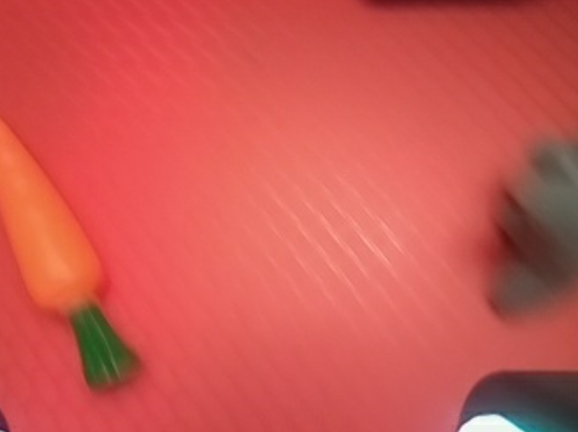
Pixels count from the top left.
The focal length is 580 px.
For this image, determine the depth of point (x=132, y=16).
Roughly 249 mm.

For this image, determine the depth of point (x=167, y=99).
Roughly 243 mm.

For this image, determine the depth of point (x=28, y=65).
Roughly 244 mm.

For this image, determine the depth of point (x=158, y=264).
Roughly 230 mm.

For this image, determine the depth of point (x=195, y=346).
Roughly 225 mm.

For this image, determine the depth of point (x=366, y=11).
Roughly 252 mm.

